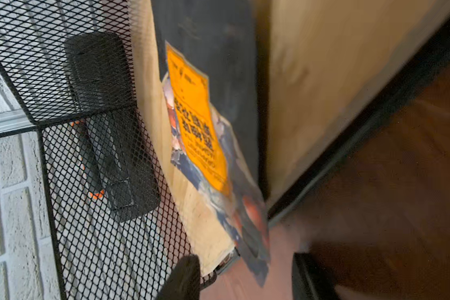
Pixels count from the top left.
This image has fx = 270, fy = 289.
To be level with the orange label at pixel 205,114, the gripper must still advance 2.7 cm.
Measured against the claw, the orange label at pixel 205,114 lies left.
